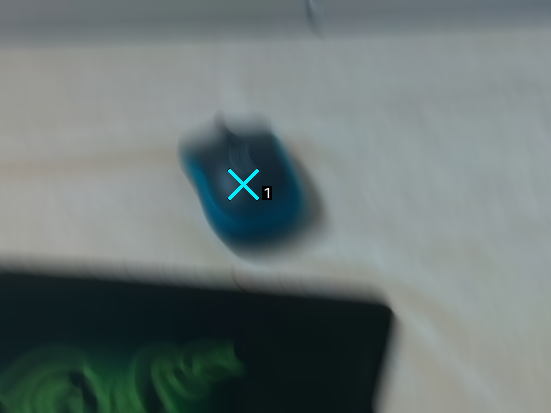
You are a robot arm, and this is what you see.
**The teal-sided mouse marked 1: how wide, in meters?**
0.052

